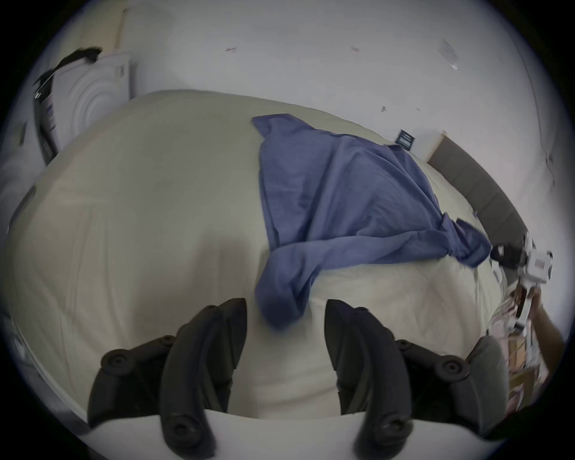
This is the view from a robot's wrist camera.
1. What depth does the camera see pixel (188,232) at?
14.9 centimetres
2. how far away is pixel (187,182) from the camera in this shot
18.7 centimetres
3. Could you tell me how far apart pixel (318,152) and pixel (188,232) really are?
27.4 centimetres
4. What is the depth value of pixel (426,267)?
21.2 centimetres
